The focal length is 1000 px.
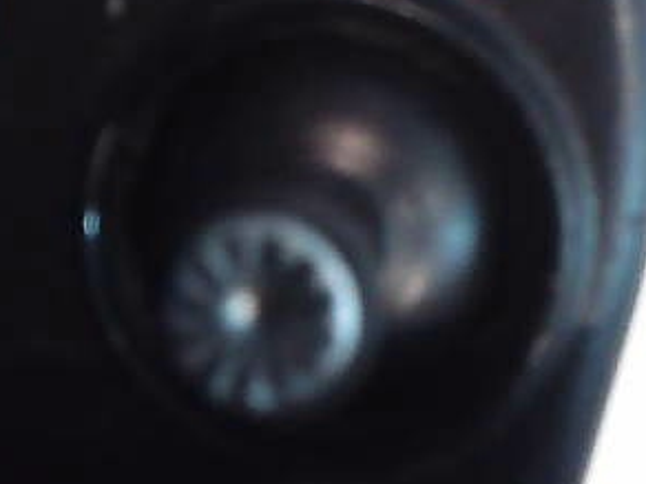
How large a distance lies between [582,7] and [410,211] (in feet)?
0.05

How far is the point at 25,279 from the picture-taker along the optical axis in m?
0.07

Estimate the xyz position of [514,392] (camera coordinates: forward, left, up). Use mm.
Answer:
(64, -12, -9)

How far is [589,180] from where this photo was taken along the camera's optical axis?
6.1 centimetres

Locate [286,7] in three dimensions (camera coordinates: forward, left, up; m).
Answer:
(0.060, 0.002, 0.014)

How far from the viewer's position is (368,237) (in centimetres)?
6.1

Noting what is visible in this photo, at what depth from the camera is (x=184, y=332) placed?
63 millimetres

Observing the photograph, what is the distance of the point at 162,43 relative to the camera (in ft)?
0.20

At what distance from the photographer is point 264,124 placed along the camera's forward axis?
0.06 m

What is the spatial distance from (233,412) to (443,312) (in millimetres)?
15

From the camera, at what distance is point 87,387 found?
6.6 cm

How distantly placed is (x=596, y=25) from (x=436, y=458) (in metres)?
0.03

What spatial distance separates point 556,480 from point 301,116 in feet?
0.09

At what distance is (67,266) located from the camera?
6.5cm
